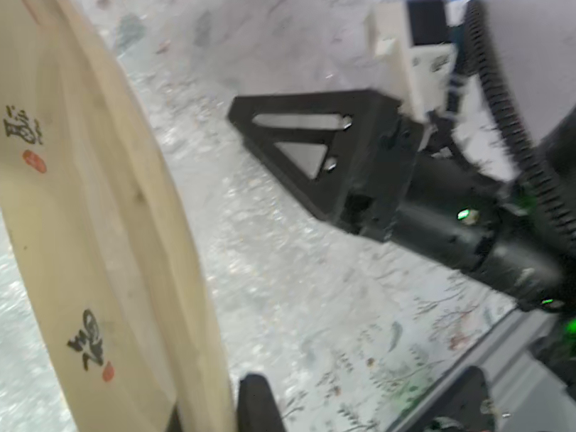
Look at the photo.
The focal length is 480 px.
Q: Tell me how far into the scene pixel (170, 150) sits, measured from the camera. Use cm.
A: It's about 30.9 cm away.
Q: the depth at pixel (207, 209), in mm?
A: Its depth is about 329 mm.
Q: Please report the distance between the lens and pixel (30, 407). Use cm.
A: Roughly 27.0 cm.
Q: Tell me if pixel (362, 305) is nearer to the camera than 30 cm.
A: No.
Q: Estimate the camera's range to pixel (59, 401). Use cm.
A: Estimated at 27.9 cm.
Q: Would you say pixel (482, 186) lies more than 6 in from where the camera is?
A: Yes.
